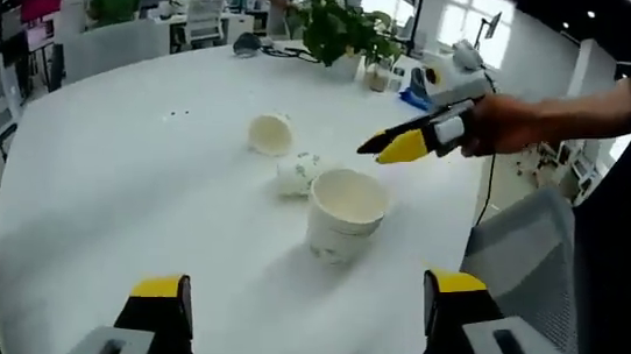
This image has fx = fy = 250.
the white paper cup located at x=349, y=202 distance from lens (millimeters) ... 245
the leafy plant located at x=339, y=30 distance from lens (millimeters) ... 674
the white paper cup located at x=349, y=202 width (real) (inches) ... 2.6
